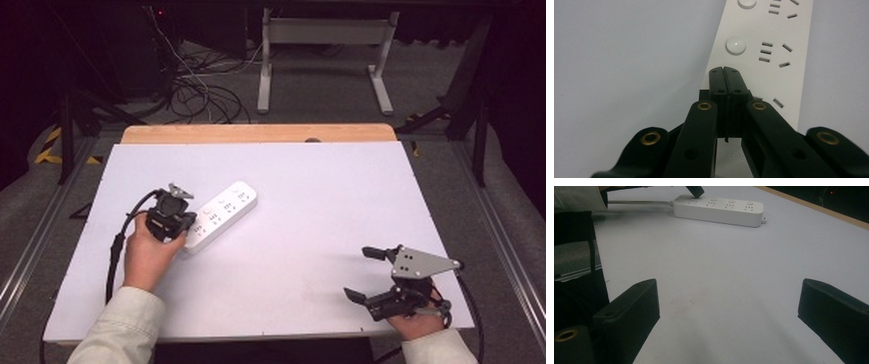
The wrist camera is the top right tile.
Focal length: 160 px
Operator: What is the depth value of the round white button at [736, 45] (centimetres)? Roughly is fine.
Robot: The round white button at [736, 45] sits about 12 centimetres away.
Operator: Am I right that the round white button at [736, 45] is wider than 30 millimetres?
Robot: No
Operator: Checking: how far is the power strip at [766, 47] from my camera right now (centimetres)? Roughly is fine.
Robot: Its depth is about 12 centimetres.
